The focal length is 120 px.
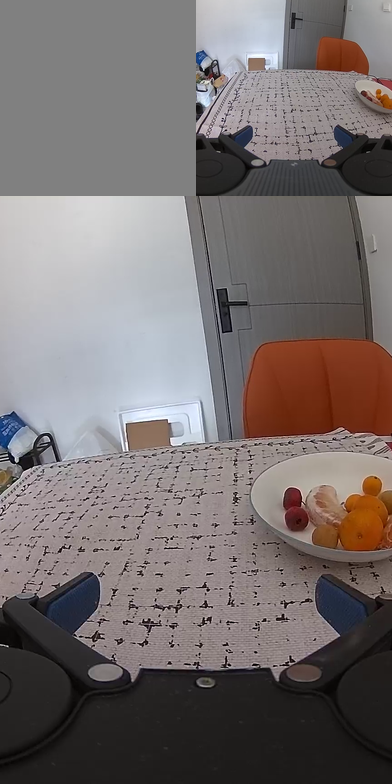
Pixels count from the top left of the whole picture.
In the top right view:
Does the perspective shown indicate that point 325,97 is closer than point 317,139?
No

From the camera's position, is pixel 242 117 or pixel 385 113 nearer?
pixel 242 117

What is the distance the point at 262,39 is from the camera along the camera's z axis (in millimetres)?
1534

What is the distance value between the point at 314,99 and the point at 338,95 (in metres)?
0.10

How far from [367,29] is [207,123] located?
5.202ft

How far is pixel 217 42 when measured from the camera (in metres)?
1.43

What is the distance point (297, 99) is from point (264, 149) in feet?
0.61

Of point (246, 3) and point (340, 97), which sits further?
point (246, 3)

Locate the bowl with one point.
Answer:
(368, 86)

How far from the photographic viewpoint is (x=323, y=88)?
43.6 cm

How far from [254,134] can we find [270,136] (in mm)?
34

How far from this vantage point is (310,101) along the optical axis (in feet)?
1.20

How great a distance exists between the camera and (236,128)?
25.8 centimetres

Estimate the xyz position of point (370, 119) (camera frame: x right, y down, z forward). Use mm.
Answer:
(226, 62, 311)

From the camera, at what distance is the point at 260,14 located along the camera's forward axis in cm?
133.2

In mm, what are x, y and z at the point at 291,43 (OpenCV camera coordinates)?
(-37, -754, 1609)

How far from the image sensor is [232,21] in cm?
130.8

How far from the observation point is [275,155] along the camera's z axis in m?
0.21
